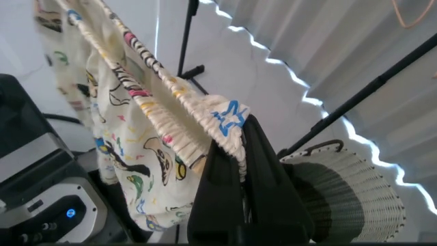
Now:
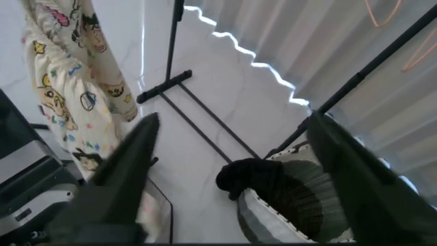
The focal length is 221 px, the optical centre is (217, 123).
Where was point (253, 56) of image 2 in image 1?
[268, 52]
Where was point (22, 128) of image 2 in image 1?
[36, 120]
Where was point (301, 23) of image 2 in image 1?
[320, 20]
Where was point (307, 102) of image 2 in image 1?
[321, 103]
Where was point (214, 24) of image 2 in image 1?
[230, 18]
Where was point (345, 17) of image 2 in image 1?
[368, 15]
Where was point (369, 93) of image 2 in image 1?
[387, 96]
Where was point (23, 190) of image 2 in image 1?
[36, 182]
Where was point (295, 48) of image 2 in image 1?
[312, 46]
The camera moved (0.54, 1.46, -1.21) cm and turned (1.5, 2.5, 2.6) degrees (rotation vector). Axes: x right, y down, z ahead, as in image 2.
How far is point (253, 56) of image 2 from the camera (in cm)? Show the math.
Same point in image 1: (268, 52)
Lens distortion: small
Corrected for the turn = (268, 52) rotated by (-1.5, -2.5, -2.6) degrees = (254, 57)
Shift in x = 254 - 253 = 1 px, too small to triangulate
Depth ≈ 156.4 cm
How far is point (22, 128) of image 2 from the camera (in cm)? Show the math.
Same point in image 1: (36, 120)
Lens distortion: too large to triangulate
Depth ≈ 50.1 cm
